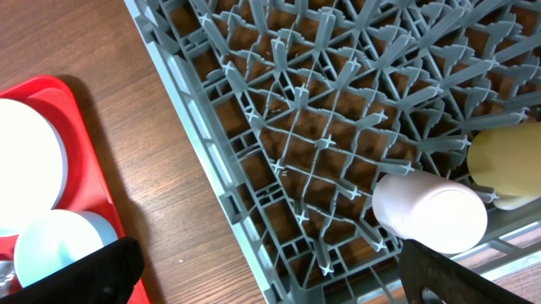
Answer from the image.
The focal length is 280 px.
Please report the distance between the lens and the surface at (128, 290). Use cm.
Roughly 8.7 cm
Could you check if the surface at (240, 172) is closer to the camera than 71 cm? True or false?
True
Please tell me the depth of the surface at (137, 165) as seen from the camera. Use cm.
Roughly 36.6 cm
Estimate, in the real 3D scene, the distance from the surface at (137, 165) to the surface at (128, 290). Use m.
Roughly 0.309 m
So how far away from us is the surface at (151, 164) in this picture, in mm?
Roughly 364 mm
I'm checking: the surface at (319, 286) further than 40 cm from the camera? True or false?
False
